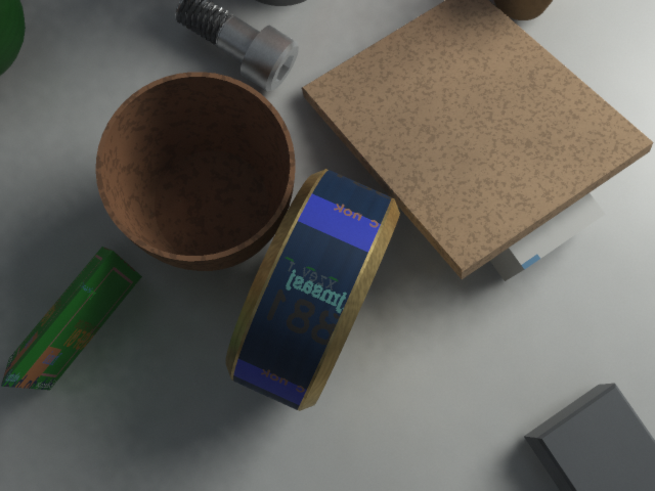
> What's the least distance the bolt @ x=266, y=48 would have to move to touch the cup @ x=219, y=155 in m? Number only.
0.025
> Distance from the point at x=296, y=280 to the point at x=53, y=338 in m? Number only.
0.097
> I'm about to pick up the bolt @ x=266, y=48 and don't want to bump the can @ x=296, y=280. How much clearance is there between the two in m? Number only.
0.057
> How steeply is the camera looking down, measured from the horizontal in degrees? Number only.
78
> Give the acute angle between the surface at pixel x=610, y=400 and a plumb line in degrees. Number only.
90
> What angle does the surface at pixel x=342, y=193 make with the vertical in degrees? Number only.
47
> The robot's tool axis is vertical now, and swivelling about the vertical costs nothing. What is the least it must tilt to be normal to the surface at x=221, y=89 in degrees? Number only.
89
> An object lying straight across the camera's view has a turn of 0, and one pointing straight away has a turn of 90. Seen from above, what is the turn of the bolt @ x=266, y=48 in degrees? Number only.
33
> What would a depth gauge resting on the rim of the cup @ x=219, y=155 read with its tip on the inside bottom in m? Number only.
0.056
